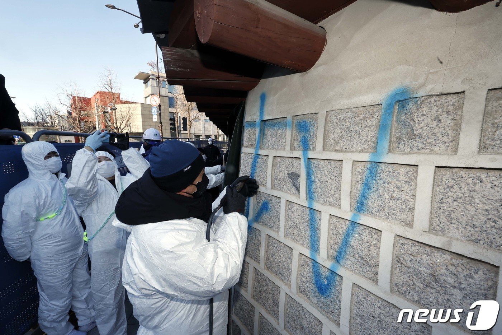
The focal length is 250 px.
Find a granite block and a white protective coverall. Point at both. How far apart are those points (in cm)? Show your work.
Granite block: at (440, 277), depth: about 84.2 cm
White protective coverall: at (107, 238), depth: about 206.8 cm
Gap in the image plane: about 180.8 cm
Depth gap = 206.8 - 84.2 = 122.6 cm
Total distance = sqrt(gap in the image plane^2 + depth gap^2) = sqrt(180.8^2 + 122.6^2) = 218.4 cm
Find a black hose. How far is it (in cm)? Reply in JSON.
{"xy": [207, 238], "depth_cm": 124.2}
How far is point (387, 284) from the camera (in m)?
0.96
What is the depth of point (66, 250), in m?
2.05
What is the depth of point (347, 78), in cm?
106.4
